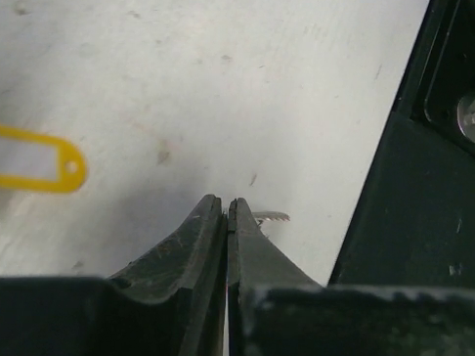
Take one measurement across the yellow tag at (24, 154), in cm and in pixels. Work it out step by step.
Physical size: about 2.2 cm
Endpoints: (21, 188), (27, 131)
Apparent size = sqrt((27 - 21)^2 + (188 - 131)^2) = 57 px
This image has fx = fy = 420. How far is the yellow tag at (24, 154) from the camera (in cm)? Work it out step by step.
Distance from the camera = focal length * physical size / apparent size = 420 * 2.2 / 57 = 16.2 cm
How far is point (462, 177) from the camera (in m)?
0.245
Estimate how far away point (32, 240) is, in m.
0.158
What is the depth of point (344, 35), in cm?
22.9
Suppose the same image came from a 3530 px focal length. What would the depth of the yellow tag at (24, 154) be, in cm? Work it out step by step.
Distance from the camera = focal length * physical size / apparent size = 3530 * 2.2 / 57 = 136.2 cm
